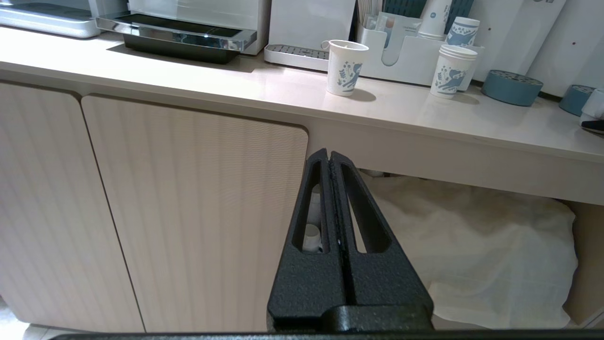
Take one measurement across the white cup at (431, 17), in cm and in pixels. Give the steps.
Real span ≈ 5.7 cm
Edge pixels: (421, 15), (446, 20)
Span in the image = sqrt((446 - 421)^2 + (20 - 15)^2) = 25 px
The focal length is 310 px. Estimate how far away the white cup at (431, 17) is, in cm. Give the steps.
Distance = focal length * real span / span in the image = 310 * 5.7 / 25 = 70.7 cm
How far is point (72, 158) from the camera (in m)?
0.596
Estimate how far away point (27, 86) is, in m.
0.521
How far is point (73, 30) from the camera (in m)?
0.664
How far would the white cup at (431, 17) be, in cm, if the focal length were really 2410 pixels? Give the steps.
Distance = focal length * real span / span in the image = 2410 * 5.7 / 25 = 549.5 cm
